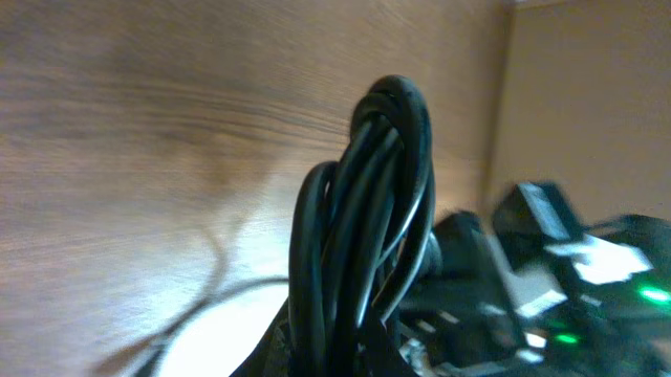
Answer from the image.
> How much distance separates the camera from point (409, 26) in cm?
46.2
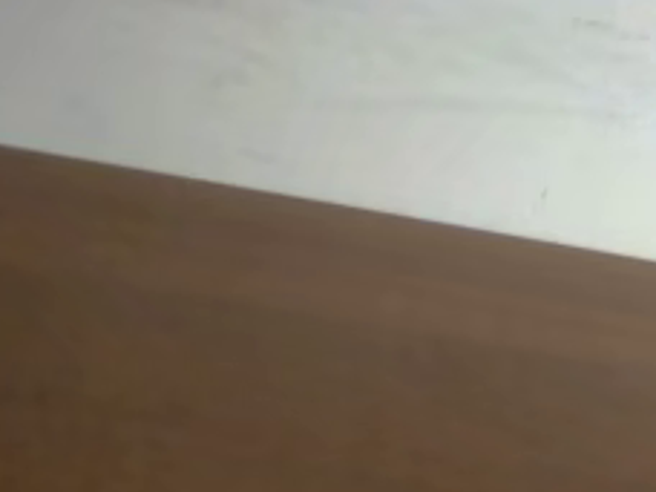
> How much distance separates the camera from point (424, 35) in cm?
58.0
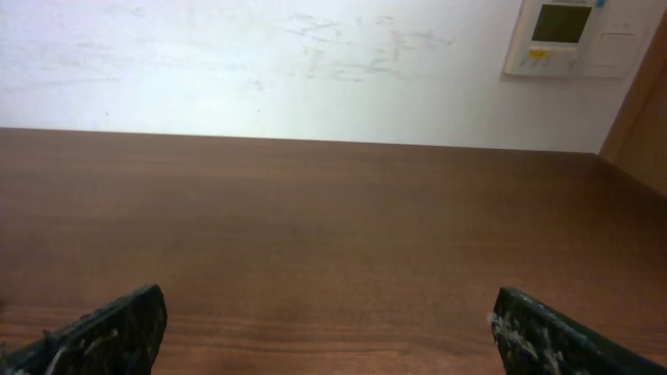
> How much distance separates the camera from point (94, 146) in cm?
55.0
